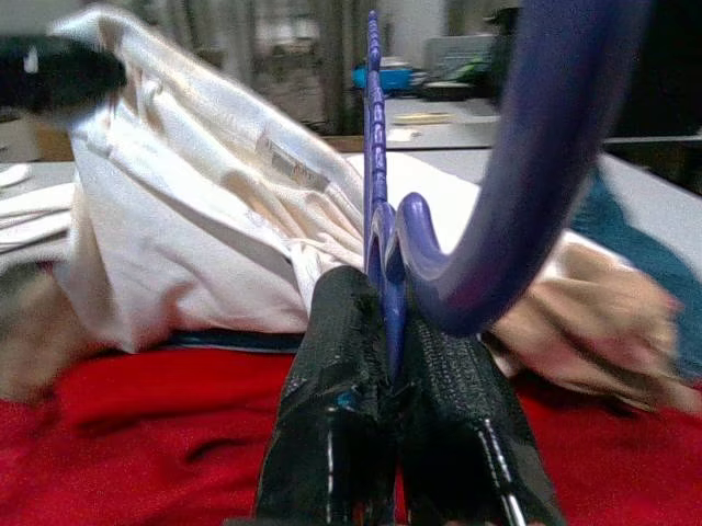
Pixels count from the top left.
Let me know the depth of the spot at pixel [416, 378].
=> 2.5 inches.
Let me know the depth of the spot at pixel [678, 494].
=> 7.3 inches.
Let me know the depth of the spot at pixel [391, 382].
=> 2.6 inches.
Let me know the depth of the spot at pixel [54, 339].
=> 9.3 inches.
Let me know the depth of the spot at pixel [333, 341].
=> 2.6 inches.
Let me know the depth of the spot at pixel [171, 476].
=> 7.9 inches.
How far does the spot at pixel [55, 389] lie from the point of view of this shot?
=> 9.2 inches.
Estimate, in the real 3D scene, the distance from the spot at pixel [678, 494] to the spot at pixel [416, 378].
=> 7.6 inches.
